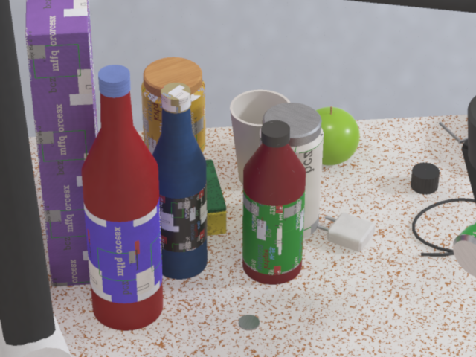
estimated depth of the cap at pixel (425,178): 167 centimetres
the bottle at pixel (181,187) depth estimate: 148 centimetres
Distance (the box at pixel (62,126), the cap at pixel (425,178)): 47 centimetres
estimated depth of the point at (180,36): 205 centimetres
the box at pixel (62,126) depth estimate: 142 centimetres
distance camera to the point at (300,73): 211 centimetres
